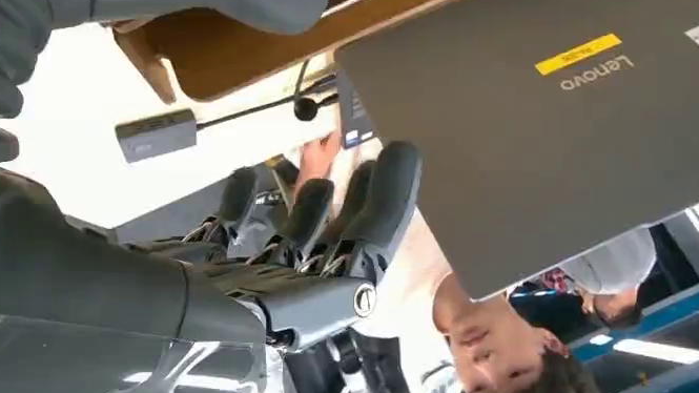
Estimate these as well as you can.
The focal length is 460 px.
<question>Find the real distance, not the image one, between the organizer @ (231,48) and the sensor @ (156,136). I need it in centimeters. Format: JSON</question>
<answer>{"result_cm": 28.2}</answer>
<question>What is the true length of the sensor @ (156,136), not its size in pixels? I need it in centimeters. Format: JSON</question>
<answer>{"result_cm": 7.0}</answer>
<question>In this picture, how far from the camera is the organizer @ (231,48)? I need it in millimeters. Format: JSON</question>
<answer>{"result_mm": 166}</answer>
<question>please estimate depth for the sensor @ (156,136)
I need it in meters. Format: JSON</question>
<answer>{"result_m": 0.419}</answer>
